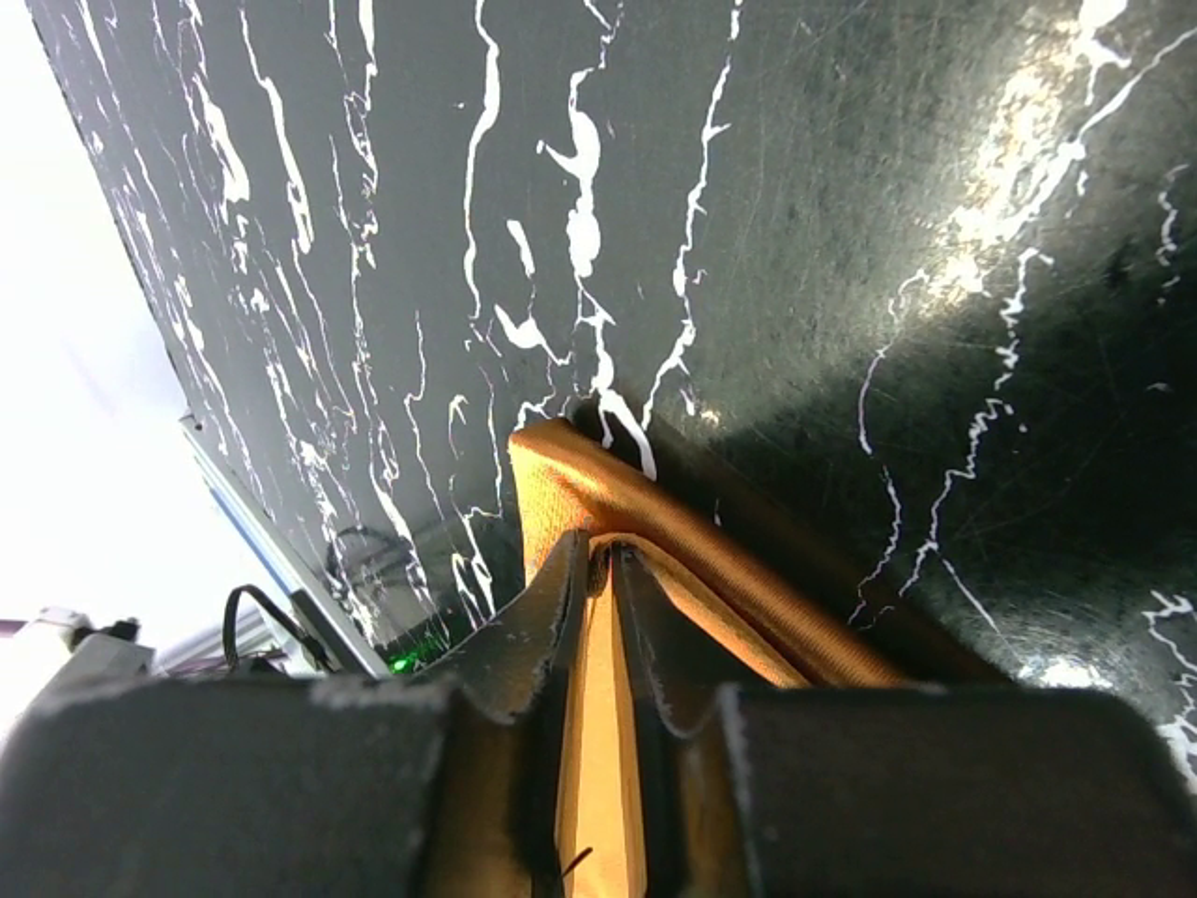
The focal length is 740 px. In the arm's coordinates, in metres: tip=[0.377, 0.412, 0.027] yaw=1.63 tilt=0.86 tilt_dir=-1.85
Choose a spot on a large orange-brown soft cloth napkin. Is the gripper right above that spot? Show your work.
Large orange-brown soft cloth napkin: at (571, 485)
Going straight down, the gripper lands at: (597, 552)
Offset right in the picture ≈ -0.008 m
Offset up in the picture ≈ 0.013 m
Picture right, in the arm's axes = (cos(yaw), sin(yaw)) = (cos(1.63), sin(1.63)) = (-0.059, 0.998)
Picture up, in the arm's axes = (-sin(yaw), cos(yaw)) = (-0.998, -0.059)
Move = offset right · picture right + offset up · picture up = -0.008 · (-0.059, 0.998) + 0.013 · (-0.998, -0.059) = (-0.013, -0.009) m
New position = tip + move = (0.377, 0.412) + (-0.013, -0.009) = (0.364, 0.403) m
Length of the move = √((-0.013)² + (-0.009)²) = 0.016 m
Lined up (within 0.02 m)? 0.016 < 0.02, so yes
